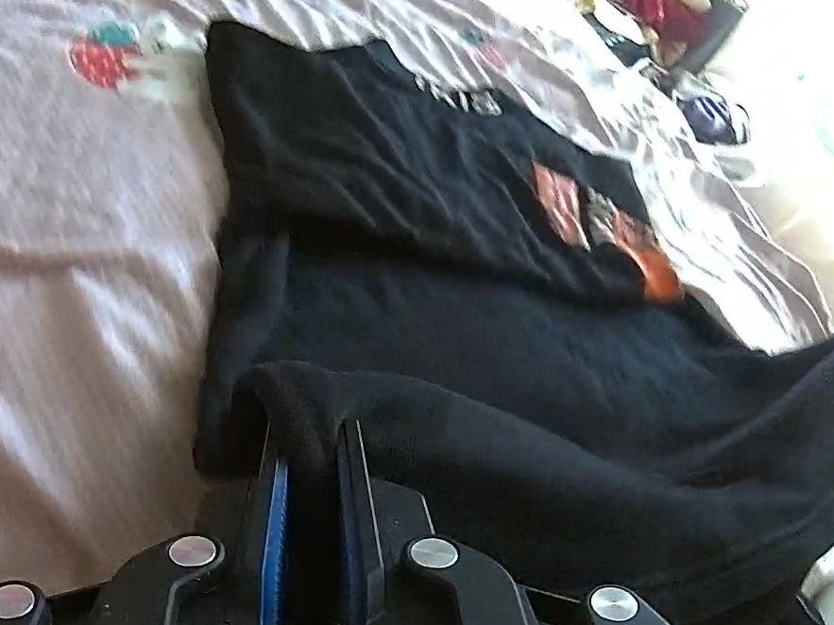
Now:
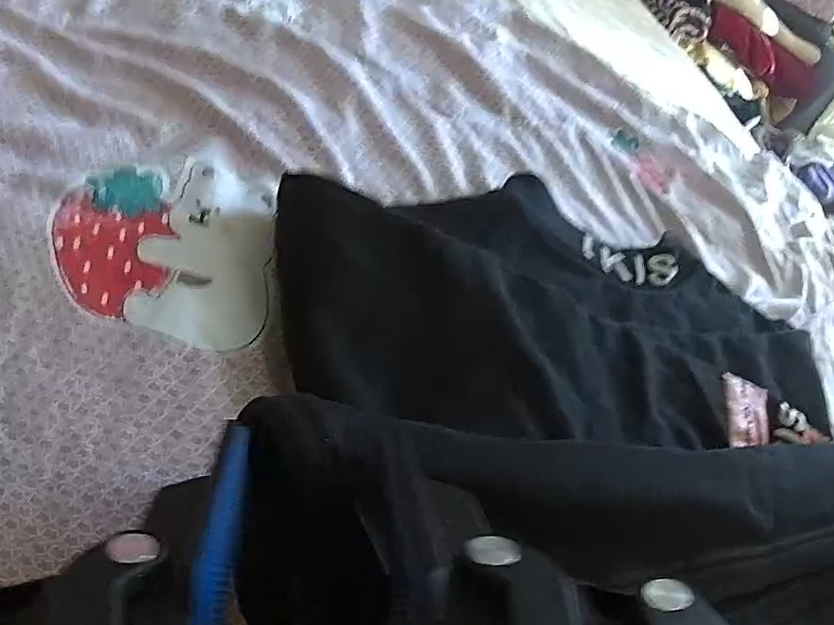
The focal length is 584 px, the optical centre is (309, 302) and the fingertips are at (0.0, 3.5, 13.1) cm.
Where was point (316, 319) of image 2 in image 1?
[229, 85]
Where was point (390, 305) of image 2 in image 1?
[273, 79]
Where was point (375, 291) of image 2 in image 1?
[264, 72]
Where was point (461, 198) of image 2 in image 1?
[324, 47]
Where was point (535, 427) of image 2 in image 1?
[369, 145]
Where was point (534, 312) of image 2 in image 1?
[367, 95]
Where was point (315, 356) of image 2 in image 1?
[230, 101]
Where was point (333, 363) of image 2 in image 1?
[239, 103]
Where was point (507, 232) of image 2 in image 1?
[354, 60]
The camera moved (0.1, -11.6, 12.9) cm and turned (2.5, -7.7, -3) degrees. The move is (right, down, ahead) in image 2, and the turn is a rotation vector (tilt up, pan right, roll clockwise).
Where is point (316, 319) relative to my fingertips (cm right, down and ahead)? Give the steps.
Match in image 1: (229, 85)
Lens distortion: too large to triangulate
Depth by eye ≈ 19.3 cm
Right of the camera = (x - centre x) * depth / focal length = (316 - 309) * 19.3 / 584 = 0.2 cm
Down from the camera = (y - centre y) * depth / focal length = (319 - 302) * 19.3 / 584 = 0.6 cm
From the fingertips = (right, down, depth) - fingertips = (0.2, 0.6, 19.3) - (0.0, 3.5, 13.1) = (0.2, -2.9, 6.2) cm
Would the fingertips close on that exact spot? no
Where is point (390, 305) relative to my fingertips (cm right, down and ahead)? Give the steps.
Match in image 1: (273, 79)
Lens distortion: too large to triangulate
Depth by eye ≈ 19.9 cm
Right of the camera = (x - centre x) * depth / focal length = (390 - 309) * 19.9 / 584 = 2.8 cm
Down from the camera = (y - centre y) * depth / focal length = (305 - 302) * 19.9 / 584 = 0.1 cm
From the fingertips = (right, down, depth) - fingertips = (2.8, 0.1, 19.9) - (0.0, 3.5, 13.1) = (2.8, -3.4, 6.8) cm
Would the fingertips close on that exact spot? no
